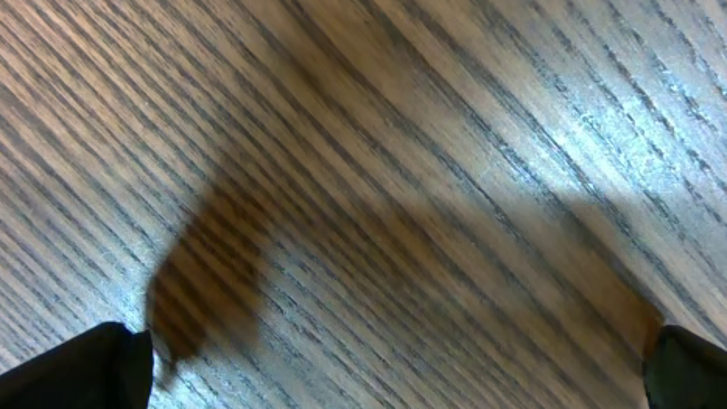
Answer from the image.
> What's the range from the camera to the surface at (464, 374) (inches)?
4.0 in
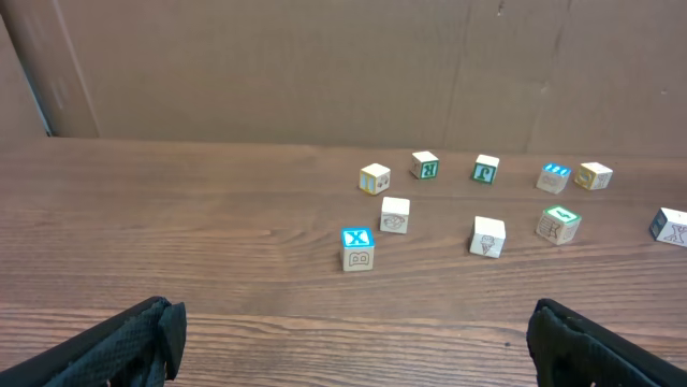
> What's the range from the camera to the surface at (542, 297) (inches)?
12.8 in
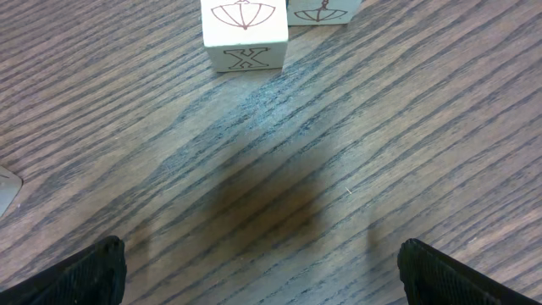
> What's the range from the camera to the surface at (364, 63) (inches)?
4.9 in
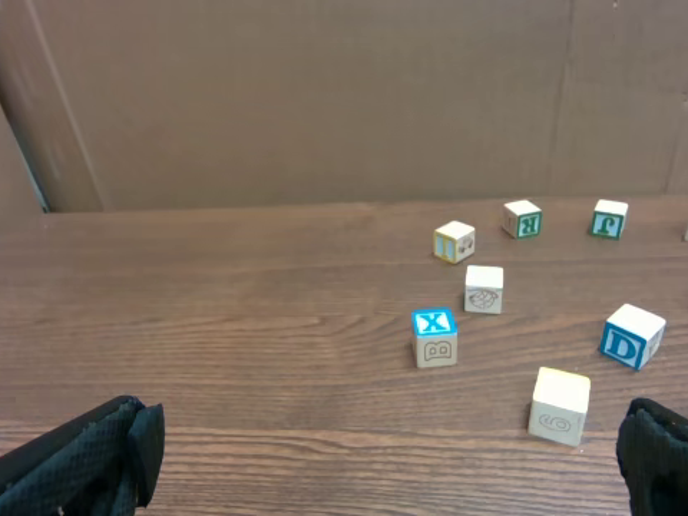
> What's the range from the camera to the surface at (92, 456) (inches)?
3.2 in
